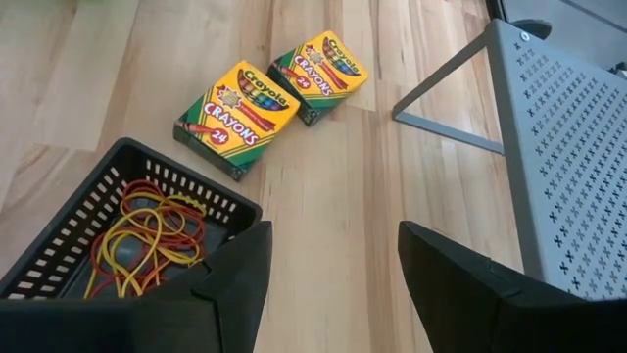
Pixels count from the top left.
Prompt: Robot self-check: advance 10 cm in gripper direction; still short of the box located at 229,126?
[A] Yes
[B] No
Response: A

Prompt: Robot self-check: advance 8 cm in gripper direction; still short of the grey perforated metal stand located at 560,97?
[A] No
[B] Yes
Response: B

Prompt: to point at the box located at 229,126 how must the gripper move in left right and up down
[A] 8.5 cm left / 0.0 cm up
[B] 8.5 cm right / 0.0 cm up
Response: A

